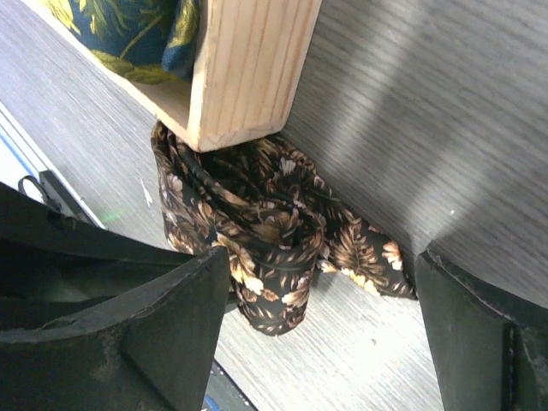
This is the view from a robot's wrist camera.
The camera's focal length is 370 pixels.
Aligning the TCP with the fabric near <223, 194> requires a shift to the left.
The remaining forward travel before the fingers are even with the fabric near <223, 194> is 2 centimetres.
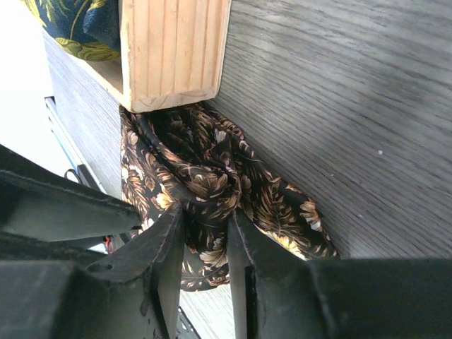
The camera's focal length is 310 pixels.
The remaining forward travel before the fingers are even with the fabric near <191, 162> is 1 centimetre.
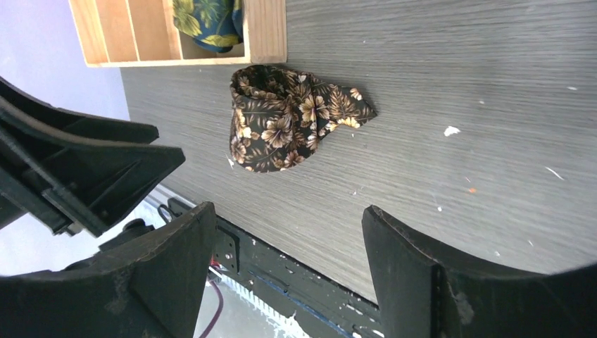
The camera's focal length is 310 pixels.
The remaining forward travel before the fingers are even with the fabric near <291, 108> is 13 centimetres.
